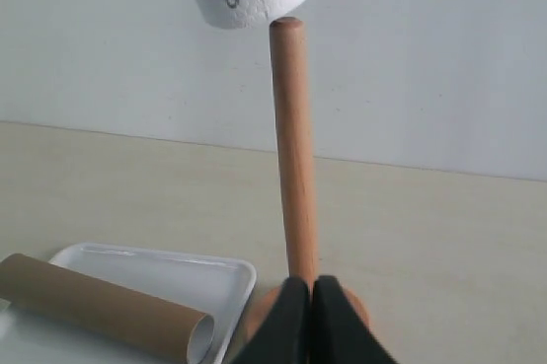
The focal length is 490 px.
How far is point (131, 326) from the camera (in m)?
0.470
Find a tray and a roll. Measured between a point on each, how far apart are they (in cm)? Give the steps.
Tray: at (49, 355), depth ≈ 49.5 cm
Roll: at (172, 330), depth ≈ 45.8 cm
Gap in the image plane ≈ 13.8 cm
Depth gap = 49.5 − 45.8 = 3.7 cm
Total distance = √(gap in the image plane² + depth gap²) = √(13.8² + 3.7²) = 14.3 cm
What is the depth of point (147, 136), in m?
0.901
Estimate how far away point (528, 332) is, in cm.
49.0
